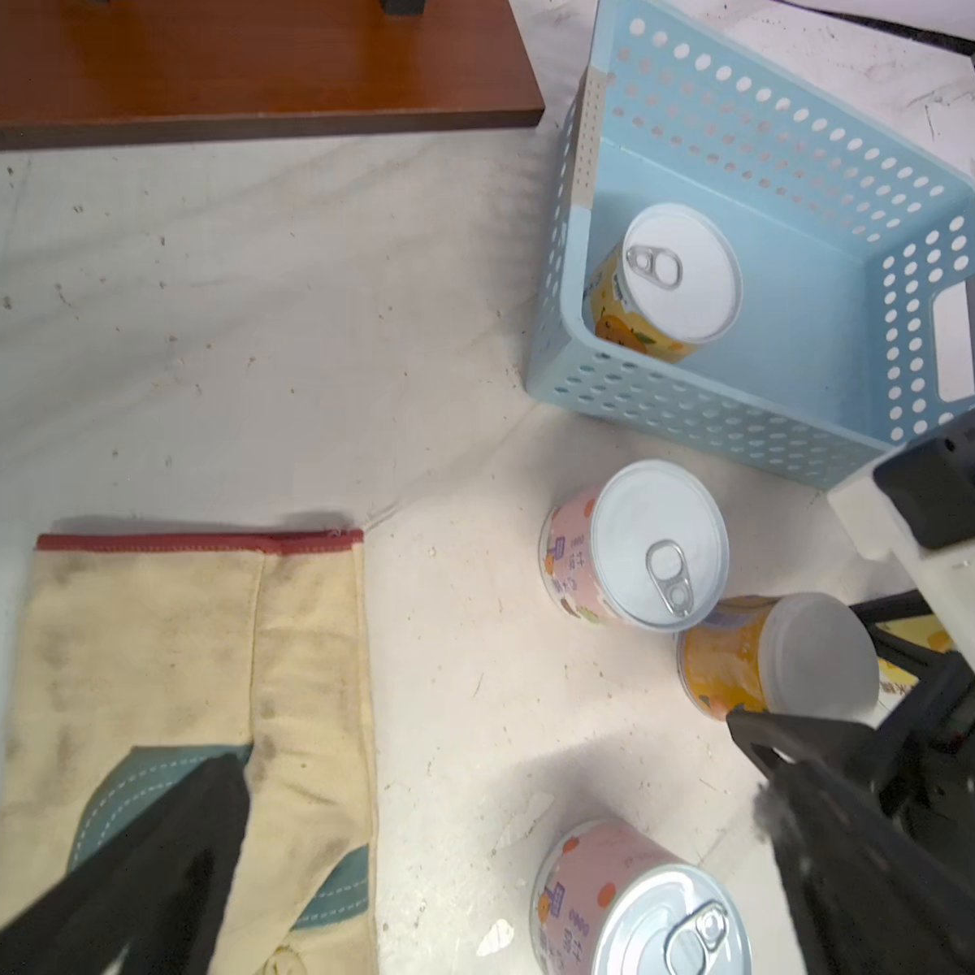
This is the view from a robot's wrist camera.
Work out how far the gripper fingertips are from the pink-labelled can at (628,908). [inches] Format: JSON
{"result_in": 7}
